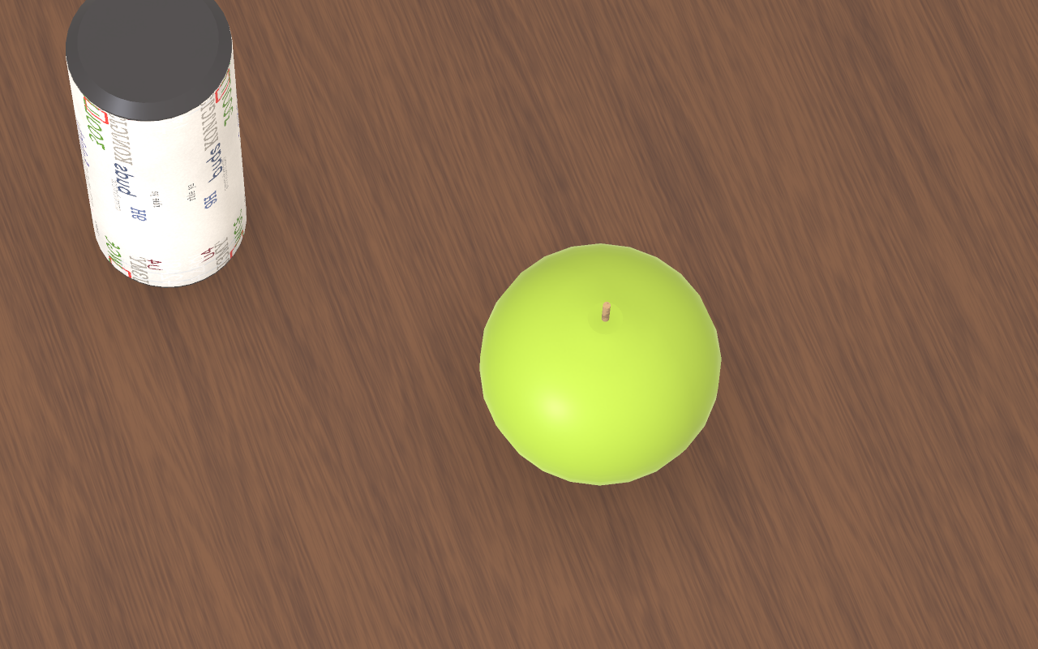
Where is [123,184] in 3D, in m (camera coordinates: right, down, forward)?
(-0.130, -0.046, 1.296)

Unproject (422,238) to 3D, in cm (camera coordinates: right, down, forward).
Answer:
(-3.4, -3.0, 138.0)

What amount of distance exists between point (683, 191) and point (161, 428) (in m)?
0.202

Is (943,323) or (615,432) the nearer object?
(615,432)

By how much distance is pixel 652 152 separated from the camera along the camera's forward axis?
4.581 feet

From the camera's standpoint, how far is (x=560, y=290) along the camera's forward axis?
4.247ft

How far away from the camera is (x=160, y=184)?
1.292m

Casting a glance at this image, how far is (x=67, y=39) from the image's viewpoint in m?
1.261

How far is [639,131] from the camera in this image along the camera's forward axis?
1.400m

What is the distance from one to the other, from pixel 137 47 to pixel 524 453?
18.8 cm

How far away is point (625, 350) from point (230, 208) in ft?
0.493

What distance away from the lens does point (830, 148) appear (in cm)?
139.9

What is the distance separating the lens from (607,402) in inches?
50.54

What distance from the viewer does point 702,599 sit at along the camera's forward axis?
1.327 metres

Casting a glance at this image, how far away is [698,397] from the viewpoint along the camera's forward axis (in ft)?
4.263

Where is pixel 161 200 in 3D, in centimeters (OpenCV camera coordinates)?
(-11.8, -4.1, 130.3)

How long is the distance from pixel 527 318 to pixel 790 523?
122 millimetres

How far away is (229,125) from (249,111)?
0.109 metres

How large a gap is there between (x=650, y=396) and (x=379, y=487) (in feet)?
0.361
